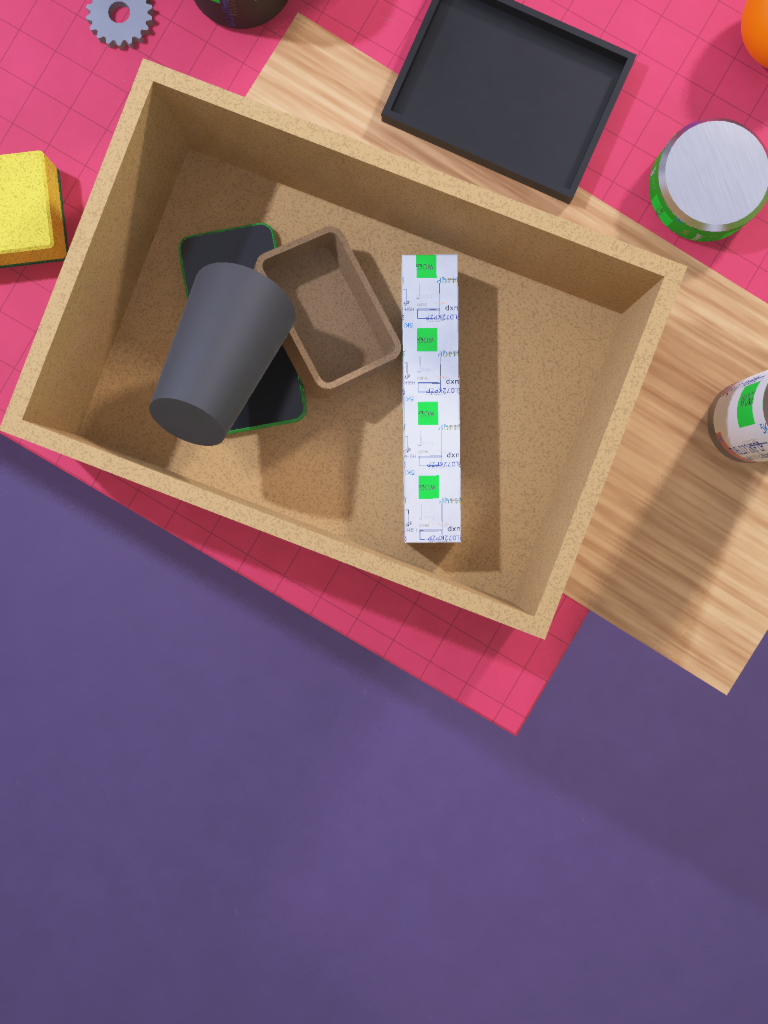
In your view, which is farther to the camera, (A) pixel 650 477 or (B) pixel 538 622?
(A) pixel 650 477

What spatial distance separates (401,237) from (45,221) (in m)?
0.264

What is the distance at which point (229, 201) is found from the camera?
764 mm

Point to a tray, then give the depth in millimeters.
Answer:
[330,313], 751 millimeters

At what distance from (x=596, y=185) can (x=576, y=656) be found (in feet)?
2.917

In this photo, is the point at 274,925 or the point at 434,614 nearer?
the point at 434,614

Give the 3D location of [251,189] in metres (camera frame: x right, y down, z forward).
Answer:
(-0.102, -0.248, 0.764)

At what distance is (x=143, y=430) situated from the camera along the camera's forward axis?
2.500 ft

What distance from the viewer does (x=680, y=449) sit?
76.4 centimetres

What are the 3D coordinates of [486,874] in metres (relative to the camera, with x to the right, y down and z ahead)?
(0.156, 0.550, 1.506)

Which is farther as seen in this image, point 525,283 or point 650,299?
point 525,283

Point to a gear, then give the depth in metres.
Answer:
[124, 29], 0.761 metres

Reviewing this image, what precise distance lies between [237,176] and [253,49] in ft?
0.330

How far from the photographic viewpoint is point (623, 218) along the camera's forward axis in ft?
2.513

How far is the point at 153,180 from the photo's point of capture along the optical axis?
71.6cm

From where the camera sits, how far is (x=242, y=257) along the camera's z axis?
75.5cm

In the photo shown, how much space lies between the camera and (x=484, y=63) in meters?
0.764

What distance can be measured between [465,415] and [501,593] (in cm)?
13.9

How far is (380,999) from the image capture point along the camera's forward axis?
4.937ft
